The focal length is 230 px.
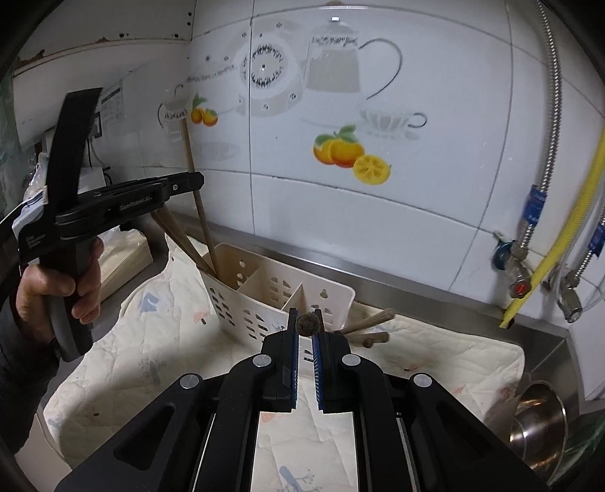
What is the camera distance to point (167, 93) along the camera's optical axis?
29.5cm

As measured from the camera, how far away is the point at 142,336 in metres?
0.326

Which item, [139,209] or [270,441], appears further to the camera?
[270,441]

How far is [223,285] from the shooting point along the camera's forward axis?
259 mm

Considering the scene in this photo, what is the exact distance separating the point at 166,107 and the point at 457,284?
58.0 cm

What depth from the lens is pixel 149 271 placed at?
0.475m

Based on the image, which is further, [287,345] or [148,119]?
[148,119]

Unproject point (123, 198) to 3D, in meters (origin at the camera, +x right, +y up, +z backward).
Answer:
(-0.112, 0.037, -0.110)

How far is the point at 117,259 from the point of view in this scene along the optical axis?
1.358 feet

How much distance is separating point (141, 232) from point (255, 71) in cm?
46.7

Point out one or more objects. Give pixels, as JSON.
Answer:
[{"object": "caddy", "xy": [280, 299]}]

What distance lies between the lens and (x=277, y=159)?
0.301 m

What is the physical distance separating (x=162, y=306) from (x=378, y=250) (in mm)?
392

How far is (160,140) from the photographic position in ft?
1.197

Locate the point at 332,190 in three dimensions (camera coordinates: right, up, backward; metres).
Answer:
(0.040, 0.087, -0.295)

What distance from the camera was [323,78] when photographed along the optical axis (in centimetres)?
21.4

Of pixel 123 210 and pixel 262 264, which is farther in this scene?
pixel 262 264

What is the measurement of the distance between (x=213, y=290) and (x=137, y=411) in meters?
0.232
